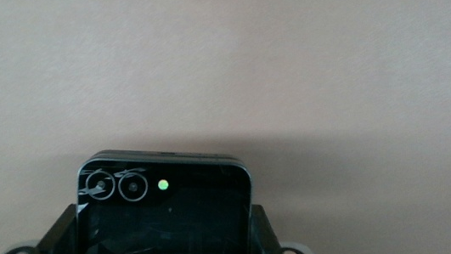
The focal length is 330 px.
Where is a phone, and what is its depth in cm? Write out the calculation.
Pixel: (163, 217)
Opposite edges: (77, 221), (249, 221)
Apparent size = 249 - 77 = 172 px
True size ≈ 7.0 cm
Depth = focal length * true size / apparent size = 330 * 7.0 / 172 = 13.4 cm
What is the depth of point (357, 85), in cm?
19.8
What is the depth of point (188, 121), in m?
0.195
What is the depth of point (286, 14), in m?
0.198
